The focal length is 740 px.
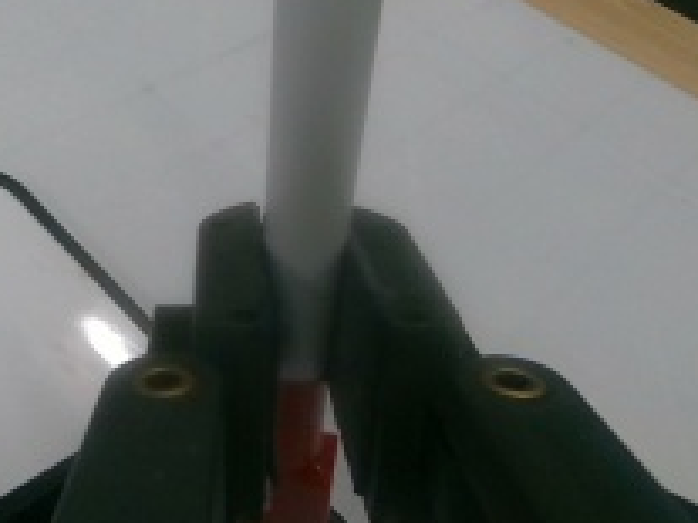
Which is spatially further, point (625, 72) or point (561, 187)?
point (625, 72)

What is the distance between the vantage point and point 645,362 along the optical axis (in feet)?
0.60

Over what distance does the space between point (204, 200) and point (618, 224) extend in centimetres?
11.5

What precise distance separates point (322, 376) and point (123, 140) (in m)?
0.12

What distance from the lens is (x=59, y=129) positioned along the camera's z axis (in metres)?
0.19

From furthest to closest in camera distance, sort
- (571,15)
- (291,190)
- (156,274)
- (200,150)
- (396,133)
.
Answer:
(571,15) > (396,133) > (200,150) > (156,274) > (291,190)

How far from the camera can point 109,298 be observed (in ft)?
0.51

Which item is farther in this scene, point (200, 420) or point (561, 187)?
point (561, 187)

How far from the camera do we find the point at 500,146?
0.742 ft

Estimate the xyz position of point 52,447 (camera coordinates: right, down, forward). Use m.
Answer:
(-0.055, 0.034, 0.129)

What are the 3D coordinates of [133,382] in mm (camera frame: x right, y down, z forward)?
(-21, 12, 69)

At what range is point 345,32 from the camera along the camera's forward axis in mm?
76

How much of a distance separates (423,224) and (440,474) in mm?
123

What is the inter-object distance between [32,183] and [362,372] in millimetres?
122

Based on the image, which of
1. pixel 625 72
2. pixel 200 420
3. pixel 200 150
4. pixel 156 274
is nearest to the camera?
pixel 200 420

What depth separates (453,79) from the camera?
245mm

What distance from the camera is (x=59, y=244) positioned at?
0.16 m

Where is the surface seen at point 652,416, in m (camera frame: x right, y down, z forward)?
(0.066, 0.034, 0.174)

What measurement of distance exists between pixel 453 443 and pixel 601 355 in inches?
4.68

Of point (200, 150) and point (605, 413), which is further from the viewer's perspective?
point (200, 150)

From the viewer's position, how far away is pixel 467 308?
181mm

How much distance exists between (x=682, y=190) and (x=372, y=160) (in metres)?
0.09

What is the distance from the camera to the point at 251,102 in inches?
8.39
